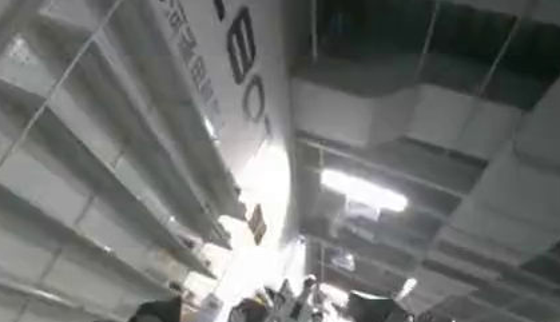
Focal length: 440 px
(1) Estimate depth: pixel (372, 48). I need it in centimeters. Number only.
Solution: 512.3
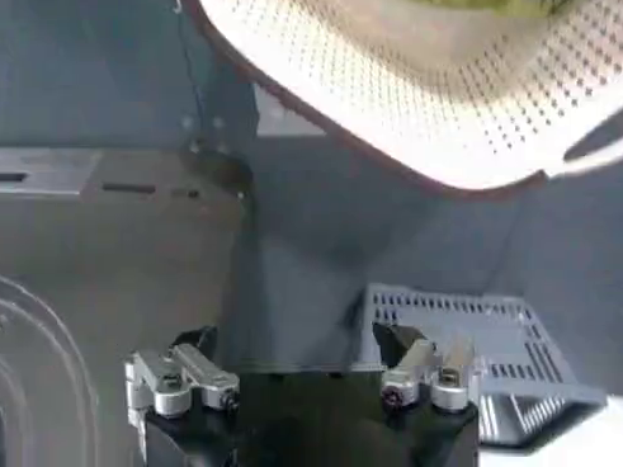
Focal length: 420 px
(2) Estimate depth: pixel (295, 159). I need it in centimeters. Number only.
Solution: 60.9
